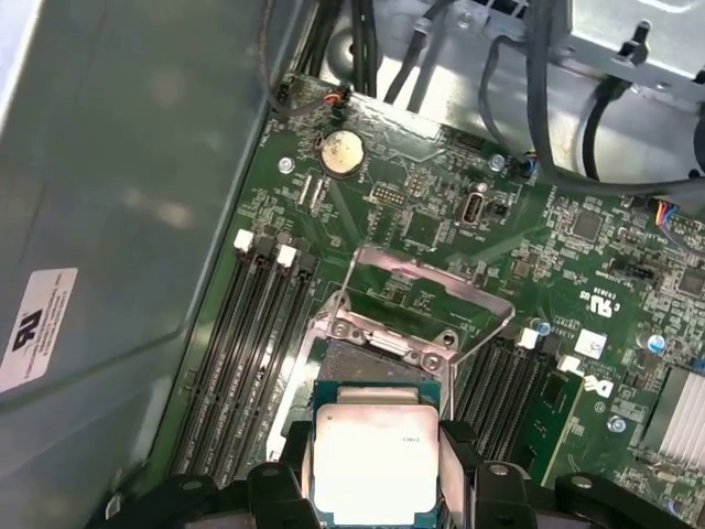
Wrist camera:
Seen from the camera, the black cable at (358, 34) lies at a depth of two hundred eighteen millimetres.
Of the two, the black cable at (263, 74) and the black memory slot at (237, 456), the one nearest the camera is the black cable.
